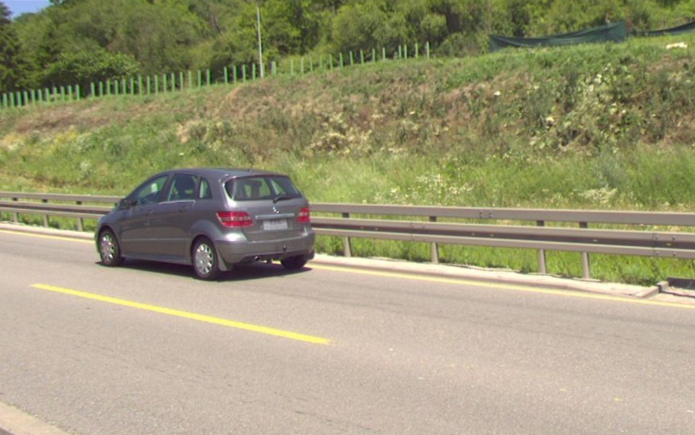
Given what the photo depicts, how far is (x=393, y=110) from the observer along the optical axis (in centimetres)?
3179

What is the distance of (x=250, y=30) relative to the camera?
203ft

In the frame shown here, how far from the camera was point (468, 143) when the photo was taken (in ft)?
88.9

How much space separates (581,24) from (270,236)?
43.6 metres

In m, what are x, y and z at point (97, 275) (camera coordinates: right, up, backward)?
(-3.80, -0.85, -12.57)

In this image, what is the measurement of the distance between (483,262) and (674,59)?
17842mm

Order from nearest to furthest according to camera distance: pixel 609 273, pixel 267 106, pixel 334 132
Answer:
pixel 609 273, pixel 334 132, pixel 267 106

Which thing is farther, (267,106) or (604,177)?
(267,106)

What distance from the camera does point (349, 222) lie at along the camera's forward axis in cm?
1094

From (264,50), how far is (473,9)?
17.0 m

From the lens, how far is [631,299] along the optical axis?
898cm

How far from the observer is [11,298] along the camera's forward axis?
10416 millimetres

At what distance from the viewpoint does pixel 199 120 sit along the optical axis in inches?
1582

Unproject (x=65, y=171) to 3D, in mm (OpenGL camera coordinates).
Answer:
(-13687, 2259, -39987)

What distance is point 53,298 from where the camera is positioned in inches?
405

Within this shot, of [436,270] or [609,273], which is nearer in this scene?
[609,273]

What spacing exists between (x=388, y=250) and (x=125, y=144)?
28.2 metres

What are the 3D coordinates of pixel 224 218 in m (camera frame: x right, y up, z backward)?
(-1.65, 0.00, -10.96)

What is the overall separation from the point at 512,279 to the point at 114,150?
31642 mm

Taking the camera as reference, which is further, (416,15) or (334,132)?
(416,15)

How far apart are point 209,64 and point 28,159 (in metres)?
19.7

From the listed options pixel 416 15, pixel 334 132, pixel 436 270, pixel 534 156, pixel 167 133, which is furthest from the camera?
pixel 416 15

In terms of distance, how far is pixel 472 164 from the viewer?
25.8 meters
